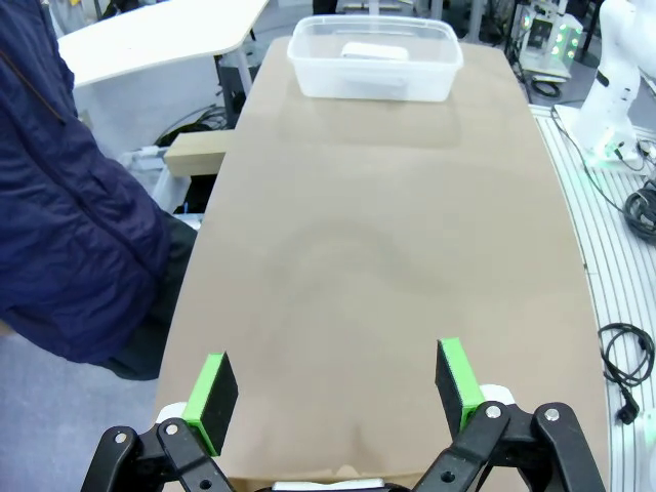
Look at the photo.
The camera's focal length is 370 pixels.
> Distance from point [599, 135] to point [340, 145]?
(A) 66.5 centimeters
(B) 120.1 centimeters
A
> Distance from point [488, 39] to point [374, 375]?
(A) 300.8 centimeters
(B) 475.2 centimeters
A
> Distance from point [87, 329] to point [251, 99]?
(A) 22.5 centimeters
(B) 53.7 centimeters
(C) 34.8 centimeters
B
